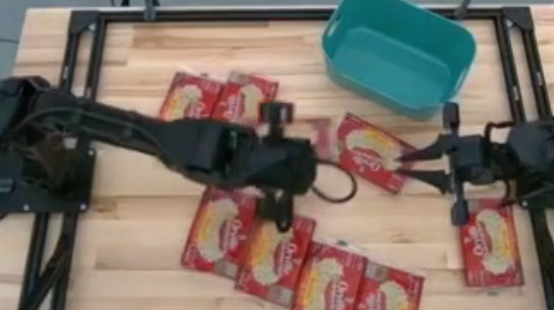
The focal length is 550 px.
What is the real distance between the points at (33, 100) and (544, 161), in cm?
66.3
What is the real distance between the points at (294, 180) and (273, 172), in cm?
2.9
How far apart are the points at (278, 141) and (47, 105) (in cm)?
33.3
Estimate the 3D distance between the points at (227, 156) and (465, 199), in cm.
34.2
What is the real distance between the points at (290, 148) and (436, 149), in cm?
24.8
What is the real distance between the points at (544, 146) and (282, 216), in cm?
37.6
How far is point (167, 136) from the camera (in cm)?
66.6
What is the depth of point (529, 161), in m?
0.720
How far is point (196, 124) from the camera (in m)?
0.678
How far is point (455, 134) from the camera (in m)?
0.811
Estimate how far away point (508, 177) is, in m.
0.790
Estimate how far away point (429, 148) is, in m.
0.822
